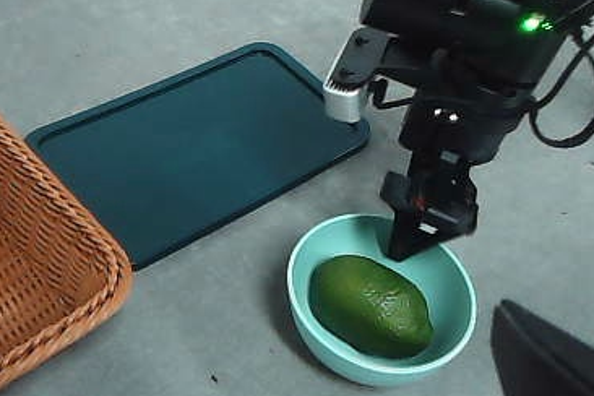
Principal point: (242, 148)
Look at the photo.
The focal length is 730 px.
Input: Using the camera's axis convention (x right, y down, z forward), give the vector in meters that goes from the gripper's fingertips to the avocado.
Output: [0.078, 0.069, 0.350]
